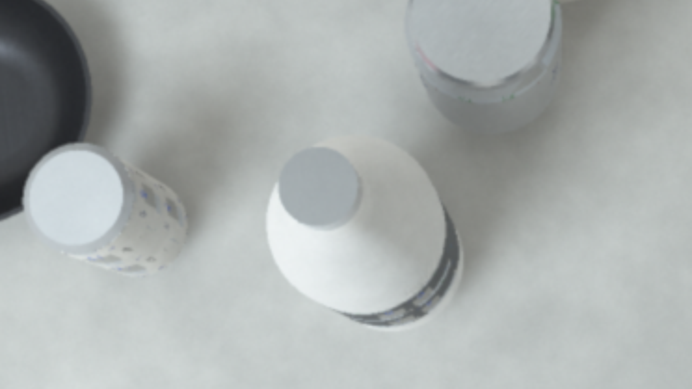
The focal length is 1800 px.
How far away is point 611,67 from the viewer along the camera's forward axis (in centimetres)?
96.7

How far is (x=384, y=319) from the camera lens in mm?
861

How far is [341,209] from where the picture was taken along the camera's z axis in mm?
669

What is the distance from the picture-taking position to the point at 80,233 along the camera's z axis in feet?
2.794

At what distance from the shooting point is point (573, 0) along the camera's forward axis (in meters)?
0.974

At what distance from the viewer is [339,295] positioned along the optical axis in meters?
0.770

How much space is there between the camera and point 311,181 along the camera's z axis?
0.672 m
